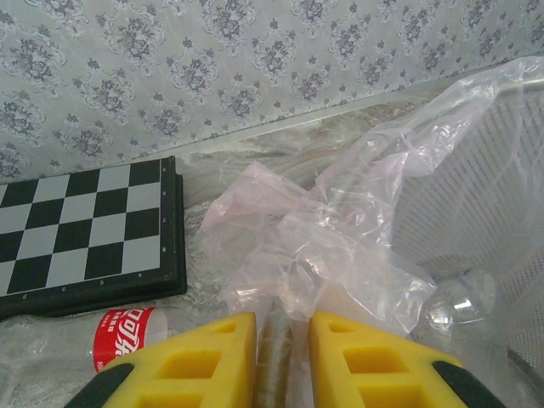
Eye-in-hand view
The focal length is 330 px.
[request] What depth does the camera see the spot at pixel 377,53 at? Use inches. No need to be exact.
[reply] 21 inches
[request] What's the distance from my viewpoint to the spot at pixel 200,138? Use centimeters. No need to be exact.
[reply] 54 centimeters
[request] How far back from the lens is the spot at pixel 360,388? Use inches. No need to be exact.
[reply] 2 inches
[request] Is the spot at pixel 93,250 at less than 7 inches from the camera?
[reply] no
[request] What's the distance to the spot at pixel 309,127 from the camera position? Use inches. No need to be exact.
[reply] 21 inches
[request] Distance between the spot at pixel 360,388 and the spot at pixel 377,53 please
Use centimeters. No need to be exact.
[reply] 57 centimeters
